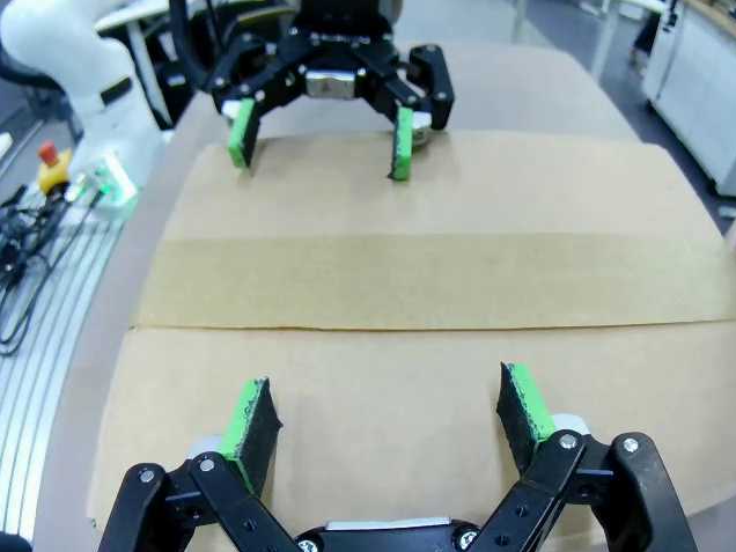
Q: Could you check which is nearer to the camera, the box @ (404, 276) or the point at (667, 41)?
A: The box @ (404, 276) is closer to the camera.
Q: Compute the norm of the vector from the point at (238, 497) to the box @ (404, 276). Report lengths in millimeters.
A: Roughly 129 mm.
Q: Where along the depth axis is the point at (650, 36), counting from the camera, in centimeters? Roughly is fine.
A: The point at (650, 36) sits about 229 cm away.
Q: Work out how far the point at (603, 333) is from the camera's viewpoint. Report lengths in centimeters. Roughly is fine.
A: Approximately 17 cm.
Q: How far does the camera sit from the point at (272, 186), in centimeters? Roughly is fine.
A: About 24 cm from the camera.
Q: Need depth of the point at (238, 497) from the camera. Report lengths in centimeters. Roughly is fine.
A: Roughly 8 cm.
